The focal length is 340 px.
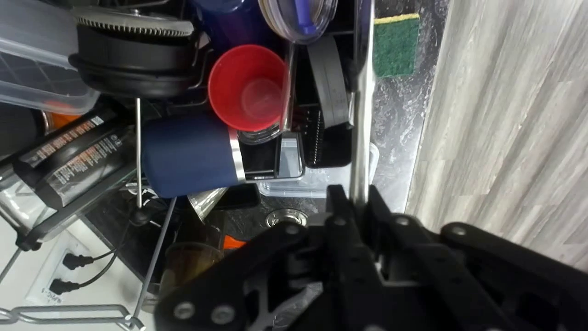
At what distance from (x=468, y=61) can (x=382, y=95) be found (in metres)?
1.133

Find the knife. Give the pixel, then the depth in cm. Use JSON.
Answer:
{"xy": [362, 115], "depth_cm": 14.3}

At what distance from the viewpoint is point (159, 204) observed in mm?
733

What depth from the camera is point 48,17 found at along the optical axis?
30.8 cm

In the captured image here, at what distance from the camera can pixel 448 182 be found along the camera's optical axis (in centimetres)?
203.0

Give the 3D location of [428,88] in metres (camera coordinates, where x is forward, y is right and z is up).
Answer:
(0.509, 0.204, 0.118)

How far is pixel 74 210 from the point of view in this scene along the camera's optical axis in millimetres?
371

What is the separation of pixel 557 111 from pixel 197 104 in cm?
184.7

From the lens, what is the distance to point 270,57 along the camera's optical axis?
32.4 cm

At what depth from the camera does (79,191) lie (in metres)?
0.368

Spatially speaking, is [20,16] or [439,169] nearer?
[20,16]

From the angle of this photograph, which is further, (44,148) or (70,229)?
(70,229)

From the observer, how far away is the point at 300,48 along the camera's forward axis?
0.931 ft

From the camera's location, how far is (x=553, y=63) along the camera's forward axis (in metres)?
1.428

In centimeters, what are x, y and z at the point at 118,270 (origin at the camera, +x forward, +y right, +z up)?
(71.7, -37.2, -22.0)

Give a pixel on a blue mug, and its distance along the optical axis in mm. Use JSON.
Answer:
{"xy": [189, 153], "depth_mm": 351}

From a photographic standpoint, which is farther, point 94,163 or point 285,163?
point 285,163

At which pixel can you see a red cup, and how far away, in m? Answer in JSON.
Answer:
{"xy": [247, 87], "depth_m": 0.393}

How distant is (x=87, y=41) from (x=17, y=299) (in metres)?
0.441

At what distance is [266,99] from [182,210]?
0.395 m
